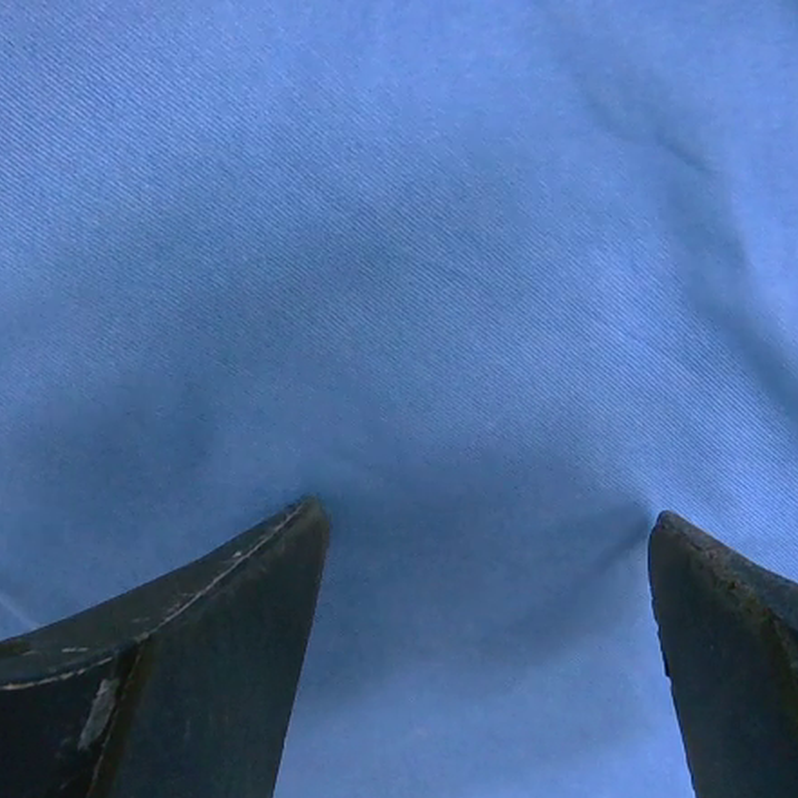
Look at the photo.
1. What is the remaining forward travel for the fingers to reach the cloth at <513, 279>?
Approx. 0.024m.
